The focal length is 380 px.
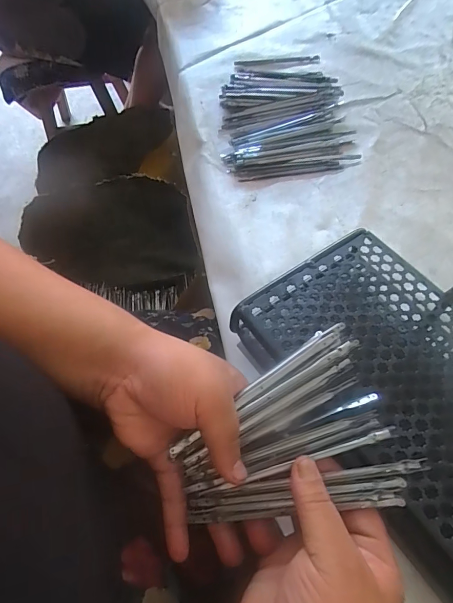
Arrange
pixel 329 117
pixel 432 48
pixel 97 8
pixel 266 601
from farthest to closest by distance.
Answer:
pixel 97 8, pixel 432 48, pixel 329 117, pixel 266 601

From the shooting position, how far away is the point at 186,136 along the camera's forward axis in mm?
527

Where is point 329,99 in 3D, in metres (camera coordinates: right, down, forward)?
(0.143, -0.279, 0.521)

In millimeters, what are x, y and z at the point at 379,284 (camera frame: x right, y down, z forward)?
(124, -14, 307)

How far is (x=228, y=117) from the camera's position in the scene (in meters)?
0.528

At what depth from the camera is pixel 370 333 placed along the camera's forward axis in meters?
0.284

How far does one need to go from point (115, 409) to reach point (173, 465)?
5.6cm

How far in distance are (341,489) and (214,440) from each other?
0.273 ft

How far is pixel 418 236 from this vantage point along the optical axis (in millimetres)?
421

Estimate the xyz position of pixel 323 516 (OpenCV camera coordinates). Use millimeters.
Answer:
(52, 117, 204)

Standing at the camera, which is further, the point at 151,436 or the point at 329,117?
the point at 329,117

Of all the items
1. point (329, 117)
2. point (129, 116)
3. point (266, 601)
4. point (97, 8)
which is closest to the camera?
point (266, 601)

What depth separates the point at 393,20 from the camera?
0.640 metres

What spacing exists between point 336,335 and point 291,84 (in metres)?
0.437

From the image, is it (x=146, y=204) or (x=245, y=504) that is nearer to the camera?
(x=245, y=504)

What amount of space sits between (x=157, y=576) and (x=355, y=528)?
12.1 cm

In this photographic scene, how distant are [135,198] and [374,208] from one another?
1.873 ft

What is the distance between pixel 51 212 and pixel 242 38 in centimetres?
54.8

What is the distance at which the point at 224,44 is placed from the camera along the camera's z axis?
1.993ft

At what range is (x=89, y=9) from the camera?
80.6 centimetres

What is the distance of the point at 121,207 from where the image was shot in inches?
34.02

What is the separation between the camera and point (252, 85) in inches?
21.30
